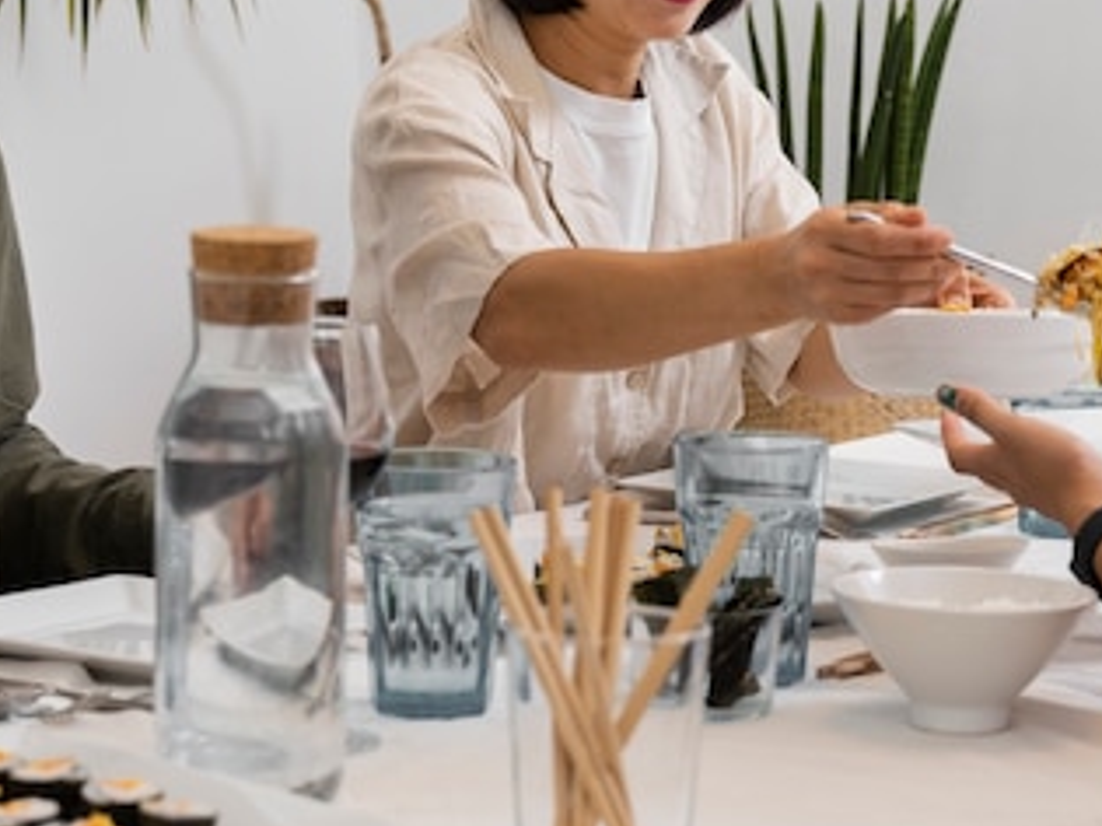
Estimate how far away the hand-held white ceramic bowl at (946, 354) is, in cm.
196.8
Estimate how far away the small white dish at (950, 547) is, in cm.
188.1
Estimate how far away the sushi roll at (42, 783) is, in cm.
114.4
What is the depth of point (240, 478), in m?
1.294
